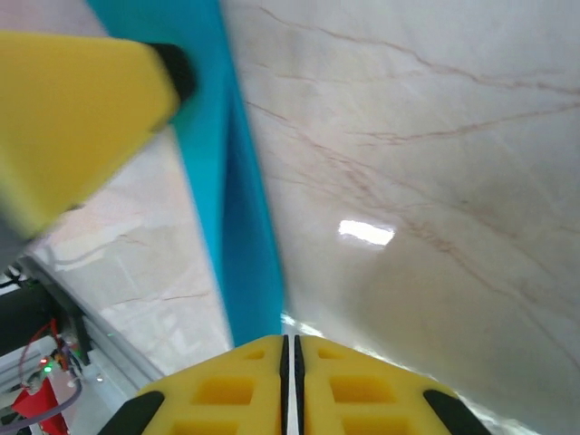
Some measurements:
Q1. How much distance lies between the surface at (396, 135) and the surface at (307, 347), point to point, in centimetres?
A1. 5.1 centimetres

Q2. How much distance lies between the surface at (320, 256) and the surface at (209, 293), point to point, in centimetres?
A2. 7.0 centimetres

Q3. How much distance lies between the surface at (256, 146) and the surface at (197, 189), point to point, in centimetres?
A3. 3.3 centimetres

Q4. Estimate how far from the lens the surface at (376, 57) is. In centimetres, please.
A4. 7.3 centimetres

Q5. For this image, determine the depth of the surface at (320, 256). In centimetres, please.
A5. 10.1 centimetres

